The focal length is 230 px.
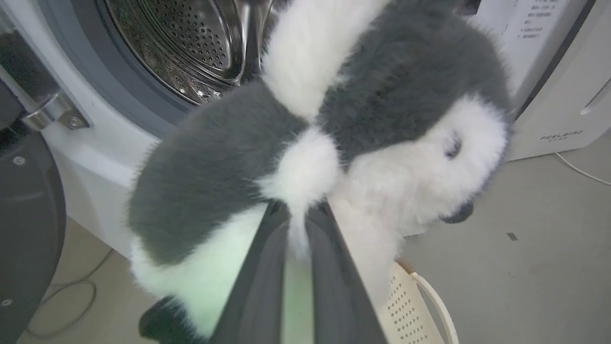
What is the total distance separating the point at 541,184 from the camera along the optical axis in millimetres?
631

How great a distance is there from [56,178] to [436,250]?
0.67 metres

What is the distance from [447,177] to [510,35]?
241 mm

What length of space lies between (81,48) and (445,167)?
292mm

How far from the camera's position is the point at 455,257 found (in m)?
0.52

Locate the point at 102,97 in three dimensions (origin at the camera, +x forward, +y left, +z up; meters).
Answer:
(0.231, 0.204, 0.071)

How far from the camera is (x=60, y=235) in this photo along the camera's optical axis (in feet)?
0.82

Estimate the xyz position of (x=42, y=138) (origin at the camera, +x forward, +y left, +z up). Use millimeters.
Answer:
(216, 254, 28)

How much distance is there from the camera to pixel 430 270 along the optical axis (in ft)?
1.65

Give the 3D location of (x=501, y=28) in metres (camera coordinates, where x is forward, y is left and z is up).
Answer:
(0.220, -0.199, 0.138)

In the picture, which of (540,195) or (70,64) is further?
(540,195)

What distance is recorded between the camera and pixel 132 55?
273 mm

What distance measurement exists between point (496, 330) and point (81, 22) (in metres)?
0.74

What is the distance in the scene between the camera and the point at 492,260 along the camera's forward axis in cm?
50.6

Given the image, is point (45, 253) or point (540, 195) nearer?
point (45, 253)

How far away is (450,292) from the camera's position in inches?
18.44

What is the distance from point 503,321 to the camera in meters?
0.42

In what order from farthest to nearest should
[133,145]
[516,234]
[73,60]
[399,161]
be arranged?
[516,234] → [133,145] → [73,60] → [399,161]

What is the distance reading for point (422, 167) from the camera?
3.64 inches

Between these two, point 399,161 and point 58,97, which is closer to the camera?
point 399,161

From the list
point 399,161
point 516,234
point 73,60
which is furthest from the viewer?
point 516,234

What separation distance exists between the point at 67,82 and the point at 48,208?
127mm

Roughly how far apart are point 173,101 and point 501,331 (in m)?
0.68
